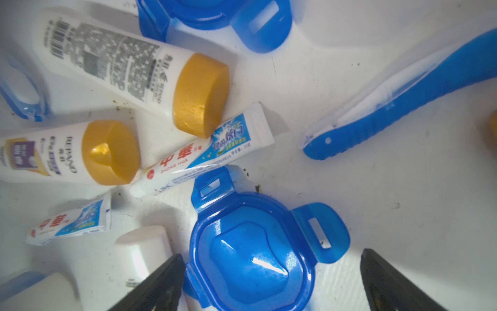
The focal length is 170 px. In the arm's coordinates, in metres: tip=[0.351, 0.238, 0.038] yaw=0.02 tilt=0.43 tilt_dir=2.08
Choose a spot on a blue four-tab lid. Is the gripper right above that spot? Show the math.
Blue four-tab lid: pixel (249, 253)
Spot straight below the gripper: (267, 247)
Offset right in the picture ≈ -0.011 m
Offset up in the picture ≈ -0.005 m
Picture right, in the arm's axes = (cos(yaw), sin(yaw)) = (cos(0.02), sin(0.02)) = (1.000, 0.020)
Picture up, in the arm's axes = (-sin(yaw), cos(yaw)) = (-0.020, 1.000)
Move = offset right × picture right + offset up × picture up = -0.011 × (1.000, 0.020) + (-0.005) × (-0.020, 1.000) = (-0.011, -0.005) m
New position = tip + move = (0.351, 0.238) + (-0.011, -0.005) = (0.340, 0.233) m
Length of the move = √((-0.011)² + (-0.005)²) = 0.012 m
Lined up (within 0.02 m)? 0.012 < 0.02, so yes
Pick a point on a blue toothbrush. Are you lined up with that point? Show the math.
Blue toothbrush: pixel (403, 108)
Spot straight below the gripper: (267, 247)
Offset right in the picture ≈ 0.067 m
Offset up in the picture ≈ 0.077 m
Picture right, in the arm's axes = (cos(yaw), sin(yaw)) = (cos(0.02), sin(0.02)) = (1.000, 0.020)
Picture up, in the arm's axes = (-sin(yaw), cos(yaw)) = (-0.020, 1.000)
Move = offset right × picture right + offset up × picture up = 0.067 × (1.000, 0.020) + 0.077 × (-0.020, 1.000) = (0.065, 0.078) m
New position = tip + move = (0.351, 0.238) + (0.065, 0.078) = (0.416, 0.316) m
Length of the move = √(0.065² + 0.078²) = 0.102 m
Lined up (within 0.02 m)? 0.102 ≥ 0.02, so no
